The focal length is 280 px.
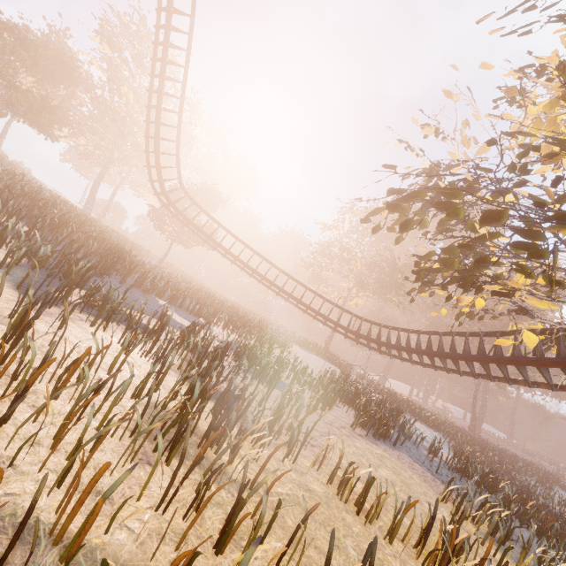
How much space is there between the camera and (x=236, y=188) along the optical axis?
58.3m

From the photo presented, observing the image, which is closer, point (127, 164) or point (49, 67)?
point (49, 67)

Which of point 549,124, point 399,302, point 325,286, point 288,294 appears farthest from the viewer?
point 325,286

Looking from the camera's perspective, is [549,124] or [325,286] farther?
[325,286]

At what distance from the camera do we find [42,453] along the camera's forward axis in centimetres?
369

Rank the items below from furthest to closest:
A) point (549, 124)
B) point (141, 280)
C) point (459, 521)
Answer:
point (141, 280) > point (549, 124) > point (459, 521)

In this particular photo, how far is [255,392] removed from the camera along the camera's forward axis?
10203mm

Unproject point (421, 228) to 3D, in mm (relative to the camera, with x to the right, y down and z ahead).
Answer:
(5208, -2046, 10648)

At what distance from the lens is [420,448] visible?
637 inches

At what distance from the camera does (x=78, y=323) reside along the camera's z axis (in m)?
7.64

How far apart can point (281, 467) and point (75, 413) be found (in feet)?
15.0

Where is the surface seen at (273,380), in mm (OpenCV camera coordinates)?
(-369, 3882, 11242)

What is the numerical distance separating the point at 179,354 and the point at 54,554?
7.03 metres

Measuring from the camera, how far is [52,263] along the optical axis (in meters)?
10.7

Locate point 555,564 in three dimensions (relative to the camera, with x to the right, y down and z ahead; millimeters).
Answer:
(9889, 10210, 10258)

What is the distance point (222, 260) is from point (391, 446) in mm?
56279

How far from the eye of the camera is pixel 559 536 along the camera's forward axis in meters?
12.9

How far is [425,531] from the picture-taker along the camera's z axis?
6227 millimetres

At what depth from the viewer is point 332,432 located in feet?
34.7

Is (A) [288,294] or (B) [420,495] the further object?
(A) [288,294]

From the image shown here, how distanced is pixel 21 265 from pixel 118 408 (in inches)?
272

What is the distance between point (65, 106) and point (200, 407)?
46.0 m

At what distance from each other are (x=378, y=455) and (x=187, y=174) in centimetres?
4421
